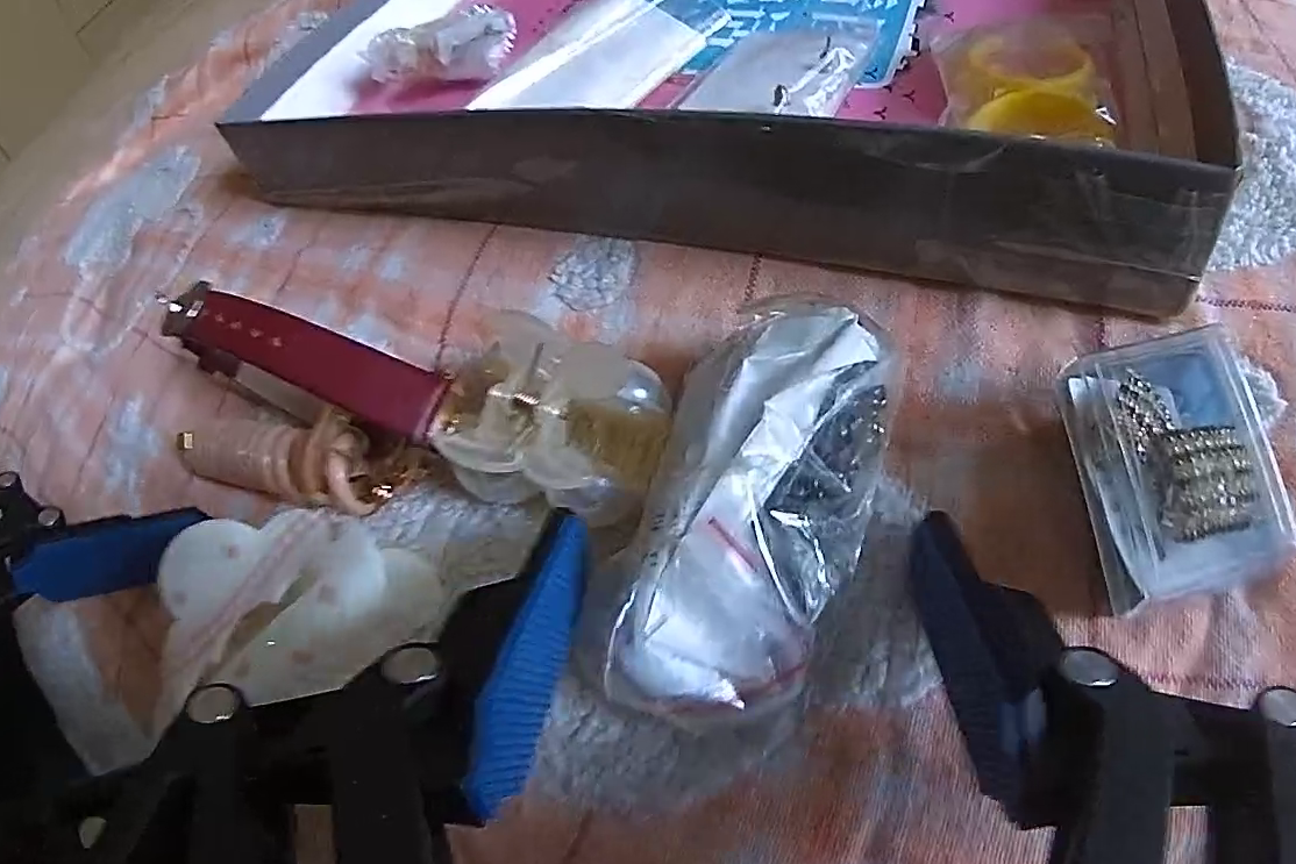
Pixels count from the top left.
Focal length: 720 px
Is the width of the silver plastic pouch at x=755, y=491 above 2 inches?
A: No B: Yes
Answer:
A
